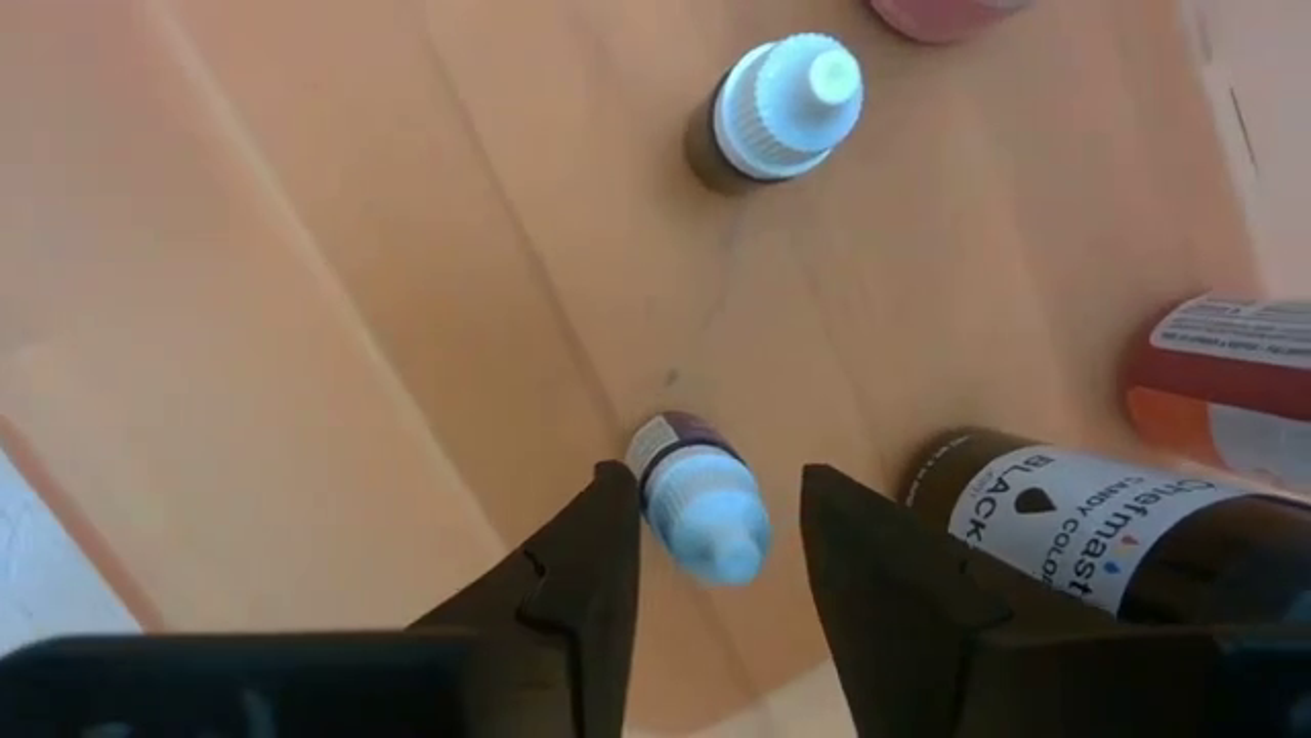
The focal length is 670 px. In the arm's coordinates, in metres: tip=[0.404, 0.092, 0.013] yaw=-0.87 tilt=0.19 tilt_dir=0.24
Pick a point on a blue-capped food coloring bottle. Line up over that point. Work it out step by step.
Blue-capped food coloring bottle: at (697, 503)
Spot straight below the gripper: (722, 488)
Error right in the image ~ -0.007 m
Error up in the image ~ 0.004 m
Image right, in the arm's axes = (cos(yaw), sin(yaw)) = (cos(-0.87), sin(-0.87)) = (0.645, -0.764)
Image up, in the arm's axes = (-sin(yaw), cos(yaw)) = (0.764, 0.645)
Move = error right * image right + error up * image up = -0.007 * (0.645, -0.764) + 0.004 * (0.764, 0.645) = (-0.001, 0.008) m
New position = tip + move = (0.404, 0.092) + (-0.001, 0.008) = (0.403, 0.100) m
Distance to move = sqrt((-0.001)**2 + 0.008**2) = 0.008 m
Lined up to begin with (within 0.02 m)? 0.008 < 0.02, so yes
